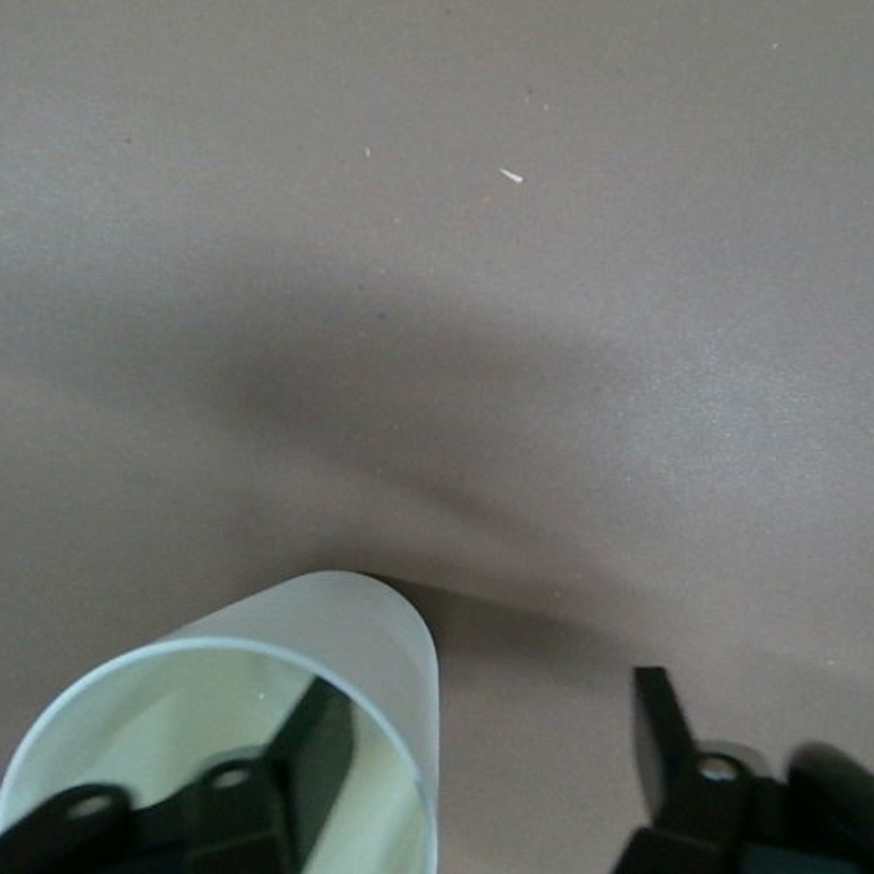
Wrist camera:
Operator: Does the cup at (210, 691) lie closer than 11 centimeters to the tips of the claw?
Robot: yes
